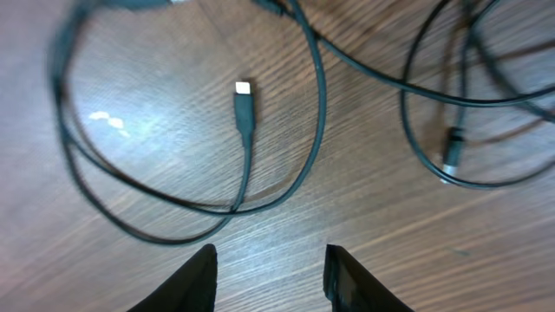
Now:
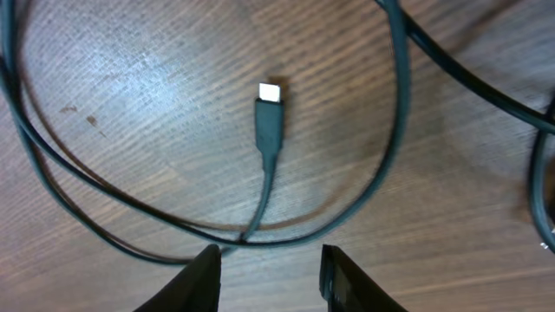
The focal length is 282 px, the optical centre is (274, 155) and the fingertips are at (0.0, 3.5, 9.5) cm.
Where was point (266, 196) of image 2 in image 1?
[247, 170]
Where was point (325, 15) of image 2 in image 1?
[274, 35]
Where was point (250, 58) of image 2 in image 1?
[228, 66]
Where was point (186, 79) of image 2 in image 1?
[186, 84]
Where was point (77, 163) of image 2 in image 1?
[102, 159]
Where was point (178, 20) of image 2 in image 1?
[180, 46]
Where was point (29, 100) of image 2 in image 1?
[70, 111]
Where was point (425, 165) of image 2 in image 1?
[356, 133]
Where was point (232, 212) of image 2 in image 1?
[223, 188]
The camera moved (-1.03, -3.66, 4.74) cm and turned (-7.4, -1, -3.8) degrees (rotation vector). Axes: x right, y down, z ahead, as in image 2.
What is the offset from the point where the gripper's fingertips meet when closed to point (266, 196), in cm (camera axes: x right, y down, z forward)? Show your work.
Match in image 1: (247, 170)
Lens distortion: small
Without the rotation = (247, 170) rotated by (7.4, 1, 3.8) degrees = (252, 132)
Shift in y = 132 - 196 = -64 px
Pixels from centre = 132 - 155 = -23 px
Depth = (focal length · move down - pixels from centre · move ahead) / shift = (282 · (-3.66) - (-23) · 4.74) / (-64) = (-1032.12 - (-109.02)) / (-64) = -923.1 / (-64) = 14.4 cm
Right of the camera = (x - centre x) · depth / focal length = (266 - 274) · 14.4 / 282 = -0.4 cm
Down from the camera = (y - centre y) · depth / focal length = (196 - 155) · 14.4 / 282 = 2.1 cm
Offset = (right, down, depth) - fingertips = (-0.4, 2.1, 14.4) - (0.0, 3.5, 9.5) = (-0.4, -1.4, 4.9) cm
Between the fingers? no
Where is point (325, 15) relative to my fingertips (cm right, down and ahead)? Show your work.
Match in image 1: (274, 35)
Lens distortion: small
Without the rotation = (274, 35) rotated by (7.4, 1, 3.8) degrees = (289, -10)
Shift in x = 289 - 325 = -36 px
Pixels from centre = 289 - 274 = 15 px
Depth = (focal length · move right - pixels from centre · move ahead) / shift = (282 · (-1.03) - 15 · 4.74) / (-36) = (-290.46 - 71.1) / (-36) = -361.56 / (-36) = 10.0 cm
Right of the camera = (x - centre x) · depth / focal length = (325 - 274) · 10.0 / 282 = 1.8 cm
Down from the camera = (y - centre y) · depth / focal length = (15 - 155) · 10.0 / 282 = -5.0 cm
Offset = (right, down, depth) - fingertips = (1.8, -5.0, 10.0) - (0.0, 3.5, 9.5) = (1.8, -8.5, 0.5) cm
Between the fingers? no
